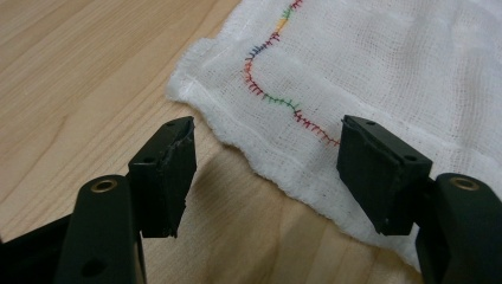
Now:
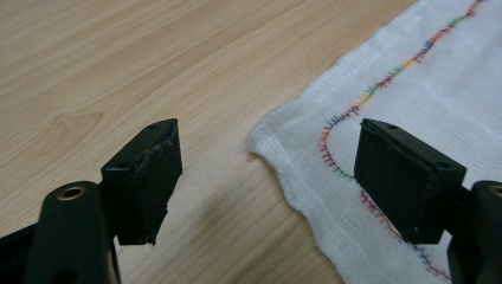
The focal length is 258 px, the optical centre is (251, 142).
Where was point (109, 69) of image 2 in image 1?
out of view
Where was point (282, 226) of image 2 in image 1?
hidden
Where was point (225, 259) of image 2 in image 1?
hidden
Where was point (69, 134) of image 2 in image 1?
out of view
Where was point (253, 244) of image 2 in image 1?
hidden
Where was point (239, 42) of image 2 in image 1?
out of view
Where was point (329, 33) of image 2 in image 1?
out of view
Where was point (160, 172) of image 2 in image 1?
on the gripper
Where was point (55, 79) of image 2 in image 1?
out of view
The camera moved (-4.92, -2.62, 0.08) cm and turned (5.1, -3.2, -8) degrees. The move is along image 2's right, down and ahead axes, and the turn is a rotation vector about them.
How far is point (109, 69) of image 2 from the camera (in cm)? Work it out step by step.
Same point in image 1: out of view, so can't triangulate
Estimated depth ≈ 16.5 cm
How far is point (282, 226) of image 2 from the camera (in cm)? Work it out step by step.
Same point in image 1: hidden, so can't triangulate
Estimated depth ≈ 11.6 cm
